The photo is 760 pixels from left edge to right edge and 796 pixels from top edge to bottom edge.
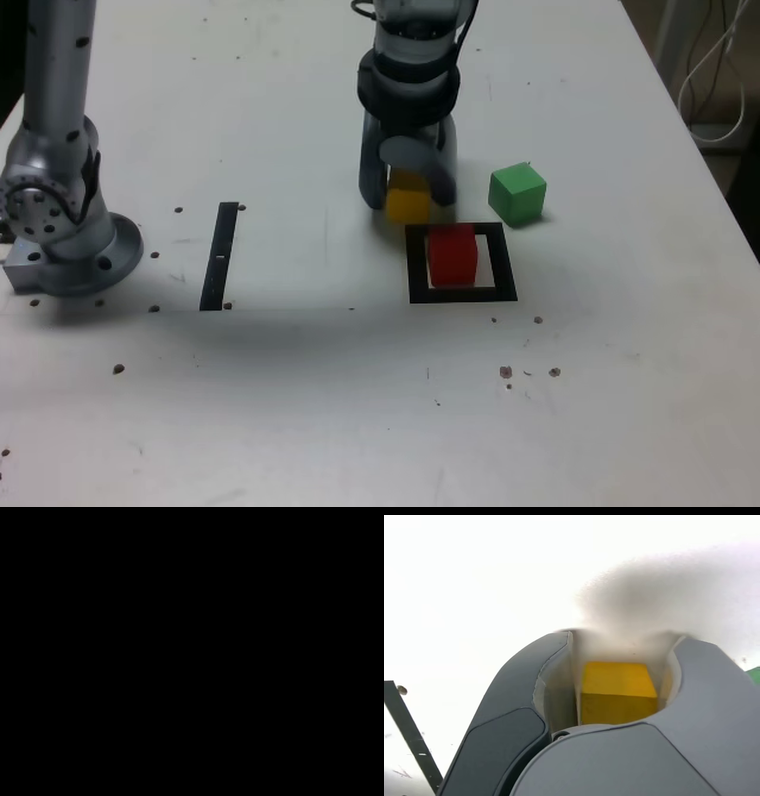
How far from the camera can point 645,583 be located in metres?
0.13

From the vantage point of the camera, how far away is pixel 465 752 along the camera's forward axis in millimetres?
64

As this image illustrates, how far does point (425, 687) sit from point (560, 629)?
12.5 centimetres

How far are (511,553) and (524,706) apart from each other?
100 mm

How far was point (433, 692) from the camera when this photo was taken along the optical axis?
18.6cm

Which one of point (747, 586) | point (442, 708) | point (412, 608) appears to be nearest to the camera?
point (747, 586)

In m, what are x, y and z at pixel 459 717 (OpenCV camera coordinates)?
(-0.093, 0.052, 0.193)

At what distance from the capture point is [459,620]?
0.517 feet

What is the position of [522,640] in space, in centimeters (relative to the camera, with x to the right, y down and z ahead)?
(-3.2, -1.1, 15.8)

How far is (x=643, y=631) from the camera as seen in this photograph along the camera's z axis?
0.14 meters

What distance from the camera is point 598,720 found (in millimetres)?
125

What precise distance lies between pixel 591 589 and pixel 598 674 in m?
0.05

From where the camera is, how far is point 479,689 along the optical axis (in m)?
0.18

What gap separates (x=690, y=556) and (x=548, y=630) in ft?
0.30

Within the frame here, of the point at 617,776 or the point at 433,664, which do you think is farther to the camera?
the point at 433,664

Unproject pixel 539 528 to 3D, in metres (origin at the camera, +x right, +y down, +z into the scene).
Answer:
(-0.017, -0.072, 0.128)

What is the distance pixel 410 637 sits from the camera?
168 mm

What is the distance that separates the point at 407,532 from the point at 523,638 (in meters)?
0.09

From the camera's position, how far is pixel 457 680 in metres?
0.18

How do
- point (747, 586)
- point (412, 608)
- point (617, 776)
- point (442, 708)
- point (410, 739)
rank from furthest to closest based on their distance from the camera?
1. point (410, 739)
2. point (442, 708)
3. point (412, 608)
4. point (747, 586)
5. point (617, 776)

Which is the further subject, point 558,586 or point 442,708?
point 442,708

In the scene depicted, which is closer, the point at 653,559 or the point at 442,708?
the point at 653,559

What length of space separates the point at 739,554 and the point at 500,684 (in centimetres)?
13.8
